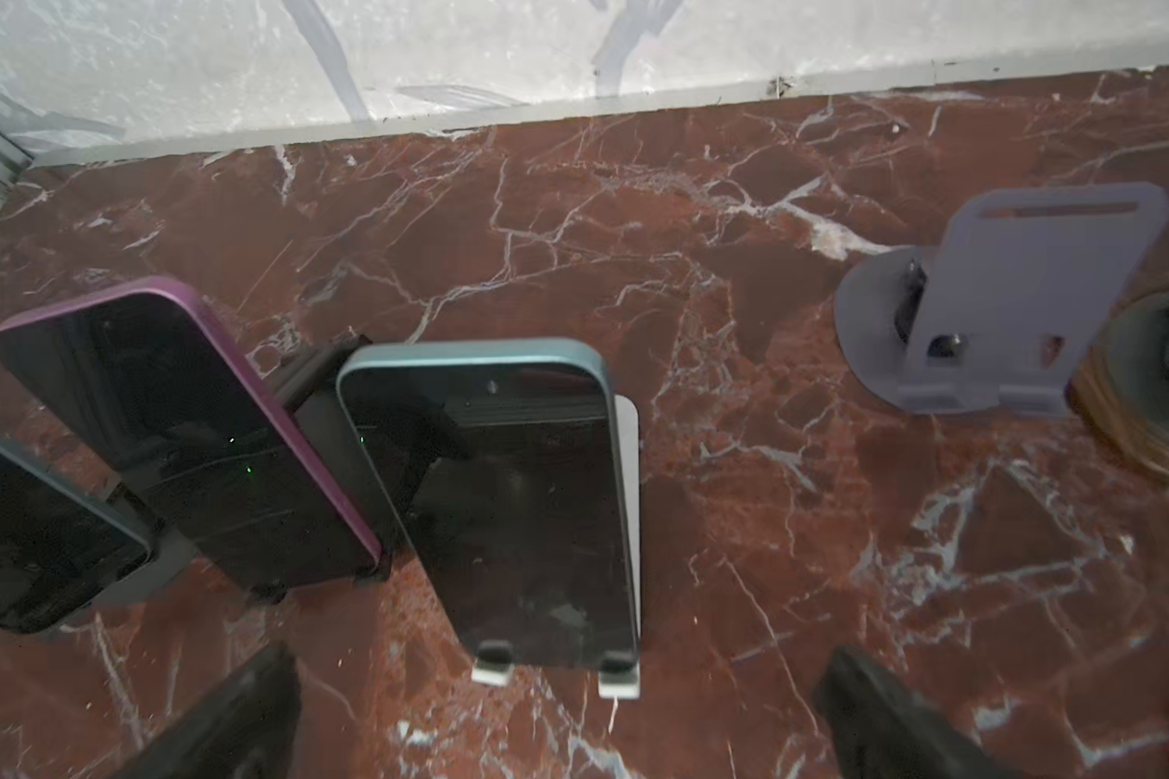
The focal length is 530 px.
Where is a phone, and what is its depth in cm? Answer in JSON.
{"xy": [127, 358], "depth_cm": 17.0}
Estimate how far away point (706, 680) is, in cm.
21.5
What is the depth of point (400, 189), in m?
0.370
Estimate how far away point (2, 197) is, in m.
0.530
